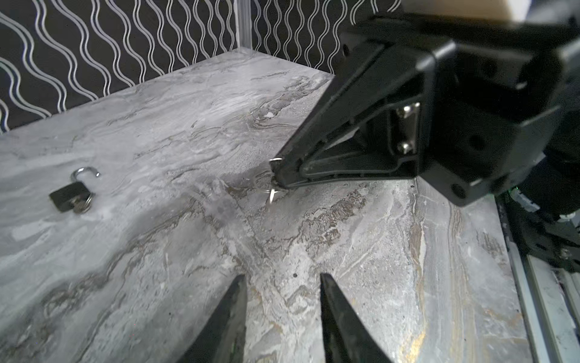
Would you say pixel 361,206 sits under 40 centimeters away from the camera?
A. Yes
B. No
A.

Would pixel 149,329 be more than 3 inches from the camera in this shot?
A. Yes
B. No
A.

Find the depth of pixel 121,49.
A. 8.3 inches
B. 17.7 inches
B.

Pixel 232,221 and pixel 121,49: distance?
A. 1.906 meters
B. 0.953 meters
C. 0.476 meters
C.

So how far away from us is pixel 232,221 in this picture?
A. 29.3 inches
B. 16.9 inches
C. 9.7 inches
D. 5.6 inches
C.

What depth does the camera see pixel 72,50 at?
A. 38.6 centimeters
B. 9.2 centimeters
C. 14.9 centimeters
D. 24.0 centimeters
A.

